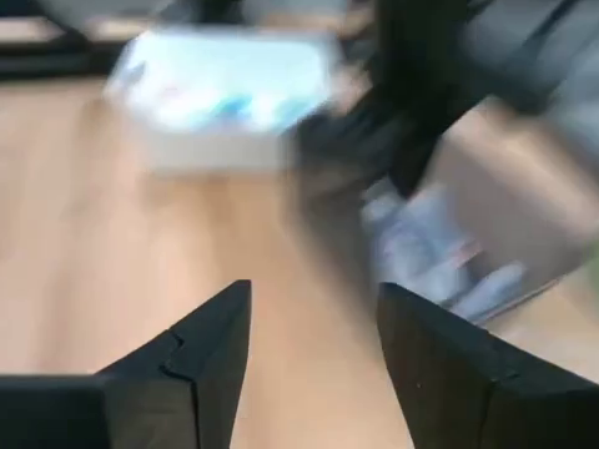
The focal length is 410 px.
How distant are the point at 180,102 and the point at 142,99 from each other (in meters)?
0.044

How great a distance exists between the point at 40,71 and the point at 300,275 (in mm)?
411

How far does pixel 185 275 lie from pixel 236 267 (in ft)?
0.135

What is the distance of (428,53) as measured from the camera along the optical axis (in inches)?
8.75

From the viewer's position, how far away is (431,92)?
23.5 cm

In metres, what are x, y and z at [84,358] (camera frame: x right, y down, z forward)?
(-0.144, 0.090, 0.263)

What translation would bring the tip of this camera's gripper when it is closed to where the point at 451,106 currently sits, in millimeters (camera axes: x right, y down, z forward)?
(80, -86, 125)

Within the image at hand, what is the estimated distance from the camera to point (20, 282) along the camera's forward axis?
296 mm

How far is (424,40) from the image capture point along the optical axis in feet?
0.722

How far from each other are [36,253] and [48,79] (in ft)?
0.916

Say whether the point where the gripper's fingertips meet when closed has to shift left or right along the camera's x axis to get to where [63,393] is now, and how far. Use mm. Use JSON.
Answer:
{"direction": "left", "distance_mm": 26}

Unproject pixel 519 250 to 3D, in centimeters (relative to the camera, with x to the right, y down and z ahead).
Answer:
(16.0, 1.9, 30.1)

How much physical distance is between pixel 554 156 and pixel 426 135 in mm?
330

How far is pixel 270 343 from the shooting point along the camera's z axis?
28.9 centimetres

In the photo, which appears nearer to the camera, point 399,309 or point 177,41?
point 399,309

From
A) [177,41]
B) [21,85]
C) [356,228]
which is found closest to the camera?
[356,228]

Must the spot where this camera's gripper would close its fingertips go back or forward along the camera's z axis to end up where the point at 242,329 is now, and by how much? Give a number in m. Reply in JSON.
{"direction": "back", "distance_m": 0.019}

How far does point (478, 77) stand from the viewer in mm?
219

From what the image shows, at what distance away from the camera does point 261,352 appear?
284mm

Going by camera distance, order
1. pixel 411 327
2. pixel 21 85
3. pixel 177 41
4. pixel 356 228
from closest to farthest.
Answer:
pixel 411 327, pixel 356 228, pixel 177 41, pixel 21 85

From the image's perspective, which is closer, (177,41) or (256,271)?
(256,271)

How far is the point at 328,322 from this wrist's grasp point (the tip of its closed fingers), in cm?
20.6

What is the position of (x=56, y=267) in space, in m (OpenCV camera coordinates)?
(-0.190, 0.034, 0.309)

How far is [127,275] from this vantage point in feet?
1.026

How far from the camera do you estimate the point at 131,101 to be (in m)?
0.388

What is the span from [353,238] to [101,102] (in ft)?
1.116
